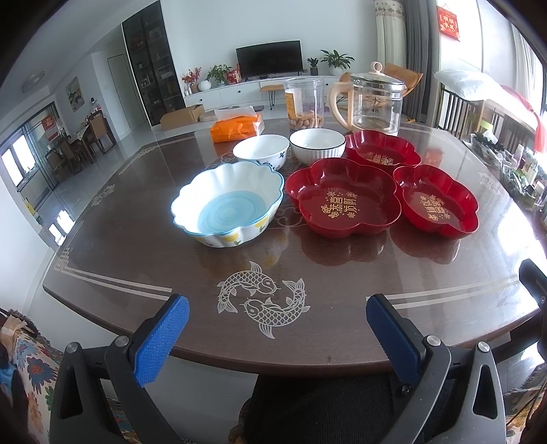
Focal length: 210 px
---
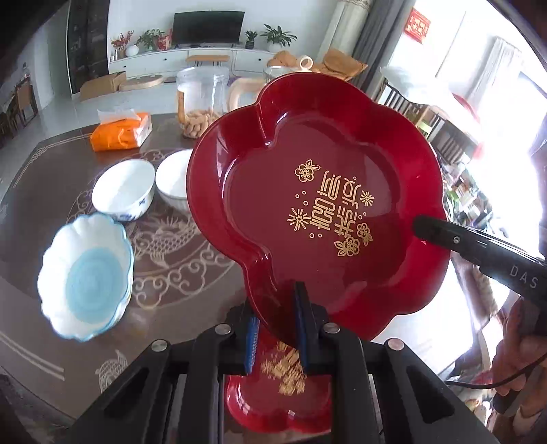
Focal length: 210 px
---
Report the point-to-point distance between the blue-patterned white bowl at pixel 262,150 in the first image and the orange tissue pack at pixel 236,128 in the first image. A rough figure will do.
18 centimetres
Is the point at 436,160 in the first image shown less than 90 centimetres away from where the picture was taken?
Yes
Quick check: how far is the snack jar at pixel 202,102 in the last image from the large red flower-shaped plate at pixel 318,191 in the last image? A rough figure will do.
38 centimetres
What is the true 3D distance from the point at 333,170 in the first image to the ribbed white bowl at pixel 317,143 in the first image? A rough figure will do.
10 centimetres
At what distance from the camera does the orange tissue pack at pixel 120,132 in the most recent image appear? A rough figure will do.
33 centimetres
